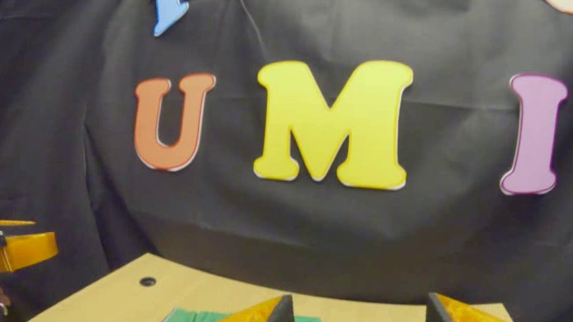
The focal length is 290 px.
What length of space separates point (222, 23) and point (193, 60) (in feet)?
0.461

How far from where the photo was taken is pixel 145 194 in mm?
792

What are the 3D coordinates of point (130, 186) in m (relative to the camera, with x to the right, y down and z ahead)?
(-0.517, 0.083, 0.814)

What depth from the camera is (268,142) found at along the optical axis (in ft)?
2.145

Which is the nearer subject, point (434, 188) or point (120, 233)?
point (434, 188)

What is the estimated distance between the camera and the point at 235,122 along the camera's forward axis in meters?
0.681

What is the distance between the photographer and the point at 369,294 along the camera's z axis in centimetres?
61.6

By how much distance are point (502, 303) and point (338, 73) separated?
79.8cm

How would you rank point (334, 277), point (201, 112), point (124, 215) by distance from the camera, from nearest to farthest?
point (334, 277)
point (201, 112)
point (124, 215)

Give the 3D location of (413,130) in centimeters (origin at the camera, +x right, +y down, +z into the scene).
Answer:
(26.3, -7.5, 54.7)

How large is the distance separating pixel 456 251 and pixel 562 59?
0.620 meters

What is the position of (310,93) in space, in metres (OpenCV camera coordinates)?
(0.049, -0.173, 0.618)

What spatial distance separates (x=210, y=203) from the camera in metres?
0.714

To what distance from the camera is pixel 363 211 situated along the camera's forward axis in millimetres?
591

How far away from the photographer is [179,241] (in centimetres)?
77.2

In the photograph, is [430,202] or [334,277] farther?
[334,277]

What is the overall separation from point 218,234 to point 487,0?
3.229 feet

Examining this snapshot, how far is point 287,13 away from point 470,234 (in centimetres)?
74.8

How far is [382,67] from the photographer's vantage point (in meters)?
0.566

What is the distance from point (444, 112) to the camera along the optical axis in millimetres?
521

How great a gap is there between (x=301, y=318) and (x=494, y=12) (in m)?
0.959

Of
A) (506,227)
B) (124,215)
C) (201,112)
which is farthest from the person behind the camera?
(124,215)
